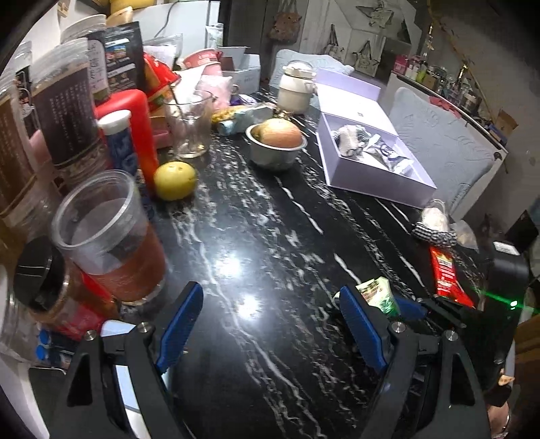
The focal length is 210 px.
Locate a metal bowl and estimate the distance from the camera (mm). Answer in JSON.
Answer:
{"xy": [275, 152], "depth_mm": 290}

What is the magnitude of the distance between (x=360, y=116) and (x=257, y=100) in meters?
0.348

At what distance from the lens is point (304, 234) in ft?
0.860

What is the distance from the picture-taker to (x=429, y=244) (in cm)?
27.4

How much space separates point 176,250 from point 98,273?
11.1 centimetres

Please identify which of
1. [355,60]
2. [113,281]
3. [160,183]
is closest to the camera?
[113,281]

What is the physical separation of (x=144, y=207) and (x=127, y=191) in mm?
91

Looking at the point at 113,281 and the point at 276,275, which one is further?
the point at 276,275

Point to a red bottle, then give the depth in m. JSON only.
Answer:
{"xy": [141, 135], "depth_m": 0.199}

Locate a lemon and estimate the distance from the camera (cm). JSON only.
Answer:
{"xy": [175, 180], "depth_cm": 23.5}

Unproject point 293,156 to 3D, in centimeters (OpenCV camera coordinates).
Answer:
(3.8, -11.3, 30.9)

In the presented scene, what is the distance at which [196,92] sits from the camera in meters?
0.343

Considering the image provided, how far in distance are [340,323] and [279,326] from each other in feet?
0.214

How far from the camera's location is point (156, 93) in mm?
268

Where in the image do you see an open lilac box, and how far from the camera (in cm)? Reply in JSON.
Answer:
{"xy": [381, 182], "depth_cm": 31.0}

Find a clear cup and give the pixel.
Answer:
(108, 236)

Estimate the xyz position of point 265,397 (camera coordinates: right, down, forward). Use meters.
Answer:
(-0.004, 0.150, 0.139)

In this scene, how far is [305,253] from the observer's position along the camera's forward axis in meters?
0.244

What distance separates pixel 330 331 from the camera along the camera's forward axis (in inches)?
7.32

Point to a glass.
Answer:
(189,128)

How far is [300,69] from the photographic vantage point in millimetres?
423

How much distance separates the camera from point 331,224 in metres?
0.279

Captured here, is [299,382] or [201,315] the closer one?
[299,382]
